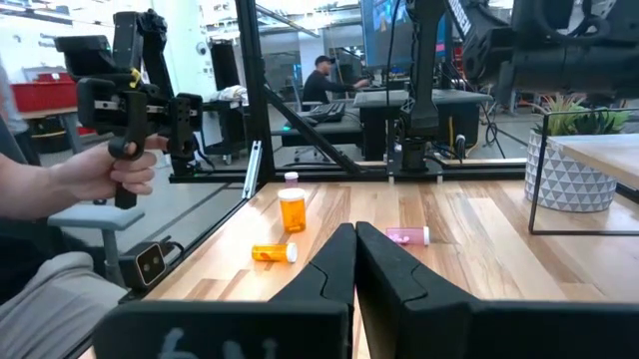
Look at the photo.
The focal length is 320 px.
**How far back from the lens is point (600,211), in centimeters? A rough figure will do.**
54 centimeters

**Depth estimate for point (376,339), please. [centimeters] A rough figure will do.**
8 centimeters

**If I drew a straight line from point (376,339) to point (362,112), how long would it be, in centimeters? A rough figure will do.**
113 centimeters

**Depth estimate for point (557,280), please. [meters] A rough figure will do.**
0.38 meters

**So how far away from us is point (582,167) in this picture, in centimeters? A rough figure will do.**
51 centimeters

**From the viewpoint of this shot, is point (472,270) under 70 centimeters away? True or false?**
true

